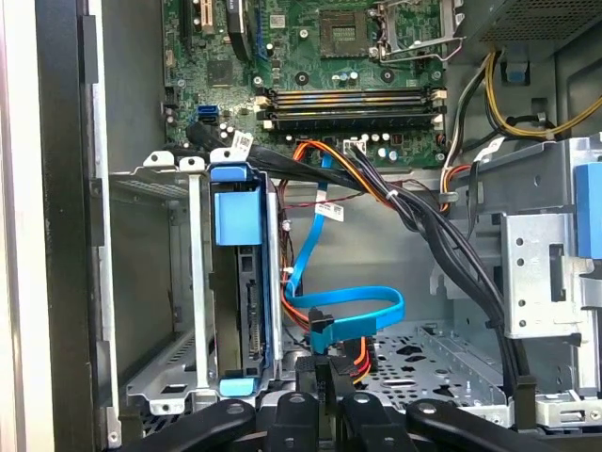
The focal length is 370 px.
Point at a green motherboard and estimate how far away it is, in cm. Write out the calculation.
Pixel: (302, 60)
Edge pixels: (166, 85), (443, 85)
Size in the image = 443 - 166 = 277 px
Physical size ~ 24.3 cm
Distance from the camera = focal length * physical size / size in the image = 370 * 24.3 / 277 = 32.5 cm
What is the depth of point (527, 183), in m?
0.22
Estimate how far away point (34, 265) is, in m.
0.34
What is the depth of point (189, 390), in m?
0.19
